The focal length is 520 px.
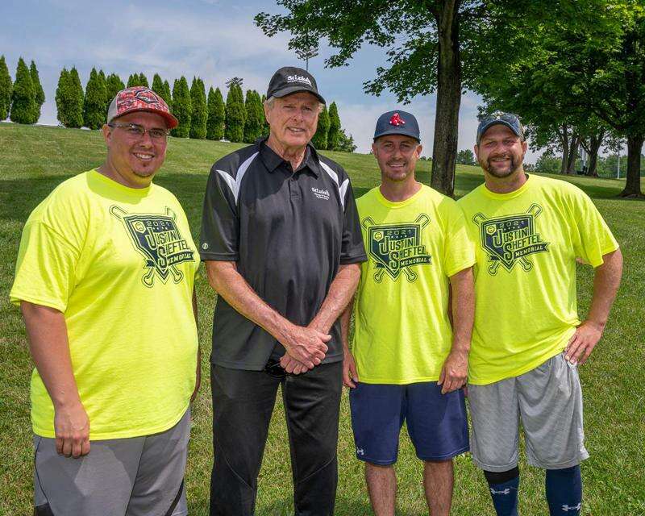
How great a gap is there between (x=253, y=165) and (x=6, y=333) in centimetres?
535

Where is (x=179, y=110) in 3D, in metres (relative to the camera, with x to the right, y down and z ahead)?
(-11.85, -12.25, 42.78)

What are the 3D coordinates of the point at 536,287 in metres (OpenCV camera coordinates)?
(1.42, 0.20, 3.43)

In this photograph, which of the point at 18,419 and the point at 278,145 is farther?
the point at 18,419

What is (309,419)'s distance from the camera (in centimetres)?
311

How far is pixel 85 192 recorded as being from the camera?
2.52m

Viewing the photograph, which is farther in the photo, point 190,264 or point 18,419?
point 18,419

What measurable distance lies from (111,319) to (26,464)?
2.84 m

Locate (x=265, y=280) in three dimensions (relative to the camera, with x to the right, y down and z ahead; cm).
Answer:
(-33, 13, 296)

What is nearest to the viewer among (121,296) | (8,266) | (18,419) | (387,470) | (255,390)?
(121,296)

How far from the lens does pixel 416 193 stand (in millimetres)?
3572

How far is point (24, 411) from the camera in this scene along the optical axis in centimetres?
517

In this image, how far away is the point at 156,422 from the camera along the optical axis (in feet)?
8.79

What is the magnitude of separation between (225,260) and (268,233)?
0.95 feet

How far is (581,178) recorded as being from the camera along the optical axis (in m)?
41.7

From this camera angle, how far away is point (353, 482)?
460 centimetres

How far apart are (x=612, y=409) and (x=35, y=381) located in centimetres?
581

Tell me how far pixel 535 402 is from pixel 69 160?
21.9m

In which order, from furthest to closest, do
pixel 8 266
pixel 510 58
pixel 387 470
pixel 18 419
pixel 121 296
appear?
pixel 510 58, pixel 8 266, pixel 18 419, pixel 387 470, pixel 121 296

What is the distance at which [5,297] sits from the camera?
754cm

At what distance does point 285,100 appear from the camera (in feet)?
10.2

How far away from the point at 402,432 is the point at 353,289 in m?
2.89

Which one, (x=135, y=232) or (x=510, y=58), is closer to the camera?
(x=135, y=232)
